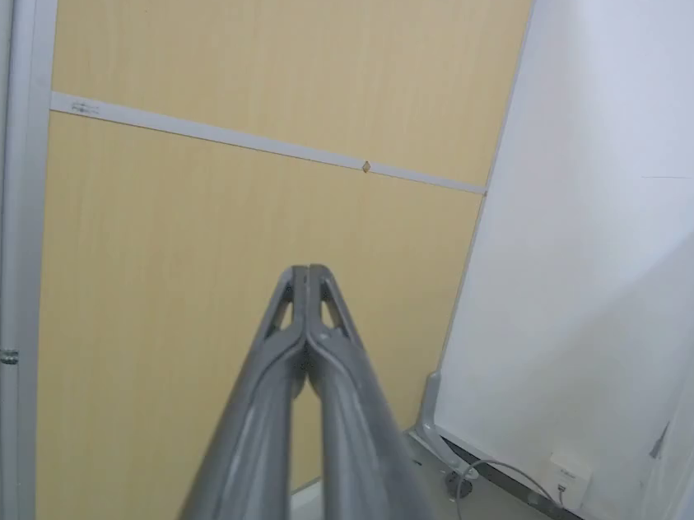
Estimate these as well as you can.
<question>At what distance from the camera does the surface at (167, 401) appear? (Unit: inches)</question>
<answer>It's roughly 22.3 in from the lens.</answer>
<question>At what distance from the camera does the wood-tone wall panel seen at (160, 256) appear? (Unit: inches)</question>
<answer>It's roughly 19.9 in from the lens.</answer>
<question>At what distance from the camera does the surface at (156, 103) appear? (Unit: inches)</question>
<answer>It's roughly 17.8 in from the lens.</answer>
